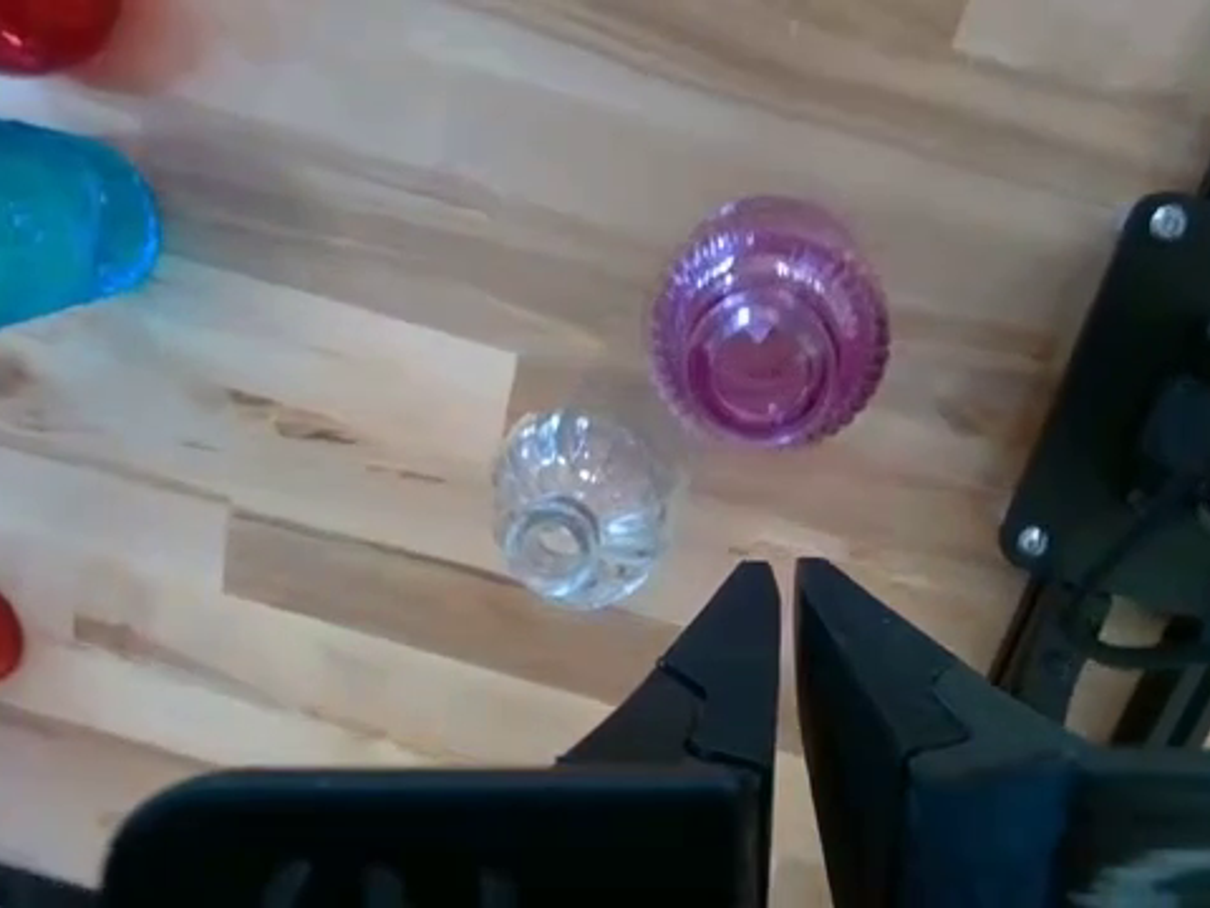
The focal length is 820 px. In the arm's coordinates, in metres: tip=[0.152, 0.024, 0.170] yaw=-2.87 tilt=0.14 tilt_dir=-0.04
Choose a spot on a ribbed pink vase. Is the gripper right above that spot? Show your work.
Ribbed pink vase: pixel (770, 324)
Where the gripper would land: (802, 442)
Gap right in the picture ≈ -0.008 m
Gap up in the picture ≈ 0.024 m
Picture right, in the arm's axes = (cos(yaw), sin(yaw)) = (cos(-2.87), sin(-2.87)) = (-0.963, -0.268)
Picture up, in the arm's axes = (-sin(yaw), cos(yaw)) = (0.268, -0.963)
Move = gap right × picture right + gap up × picture up = -0.008 × (-0.963, -0.268) + 0.024 × (0.268, -0.963) = (0.014, -0.021) m
Target = tip + move = (0.152, 0.024) + (0.014, -0.021) = (0.166, 0.003) m
Length of the move = √(0.014² + (-0.021)²) = 0.025 m
Lined up (within 0.02 m)? 0.025 ≥ 0.02, so no
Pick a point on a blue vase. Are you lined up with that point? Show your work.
Blue vase: pixel (18, 205)
Where the gripper would land: (802, 442)
Gap right in the picture ≈ -0.228 m
Gap up in the picture ≈ 0.048 m
Picture right, in the arm's axes = (cos(yaw), sin(yaw)) = (cos(-2.87), sin(-2.87)) = (-0.963, -0.268)
Picture up, in the arm's axes = (-sin(yaw), cos(yaw)) = (0.268, -0.963)
Move = gap right × picture right + gap up × picture up = -0.228 × (-0.963, -0.268) + 0.048 × (0.268, -0.963) = (0.232, 0.015) m
Target = tip + move = (0.152, 0.024) + (0.232, 0.015) = (0.384, 0.039) m
Length of the move = √(0.232² + 0.015²) = 0.232 m
Lined up (within 0.02 m)? 0.232 ≥ 0.02, so no
